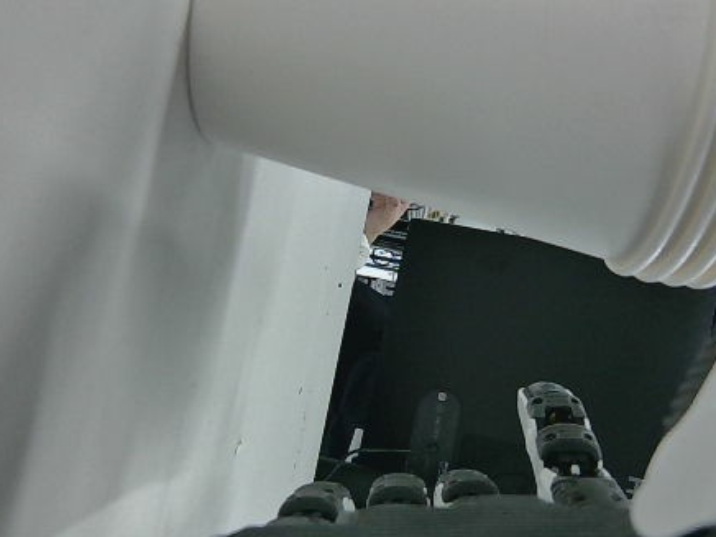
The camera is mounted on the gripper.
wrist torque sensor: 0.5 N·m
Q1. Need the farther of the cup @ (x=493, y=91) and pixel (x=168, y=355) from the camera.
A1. Pixel (x=168, y=355)

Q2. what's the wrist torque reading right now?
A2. 0.5 N·m

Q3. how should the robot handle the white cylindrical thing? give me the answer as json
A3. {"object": "white ridged cylinder", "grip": "wrap the fingers around the smooth side", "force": "gentle, in case it's thin or hollow", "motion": "slow and steady"}

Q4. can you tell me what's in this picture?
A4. a close-up wrist view of a big white cylindrical container with ridges at one end, next to a white surface, with dark robot fingers along the bottom and a black panel behind.

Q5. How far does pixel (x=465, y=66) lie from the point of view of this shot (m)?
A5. Approximately 0.149 meters

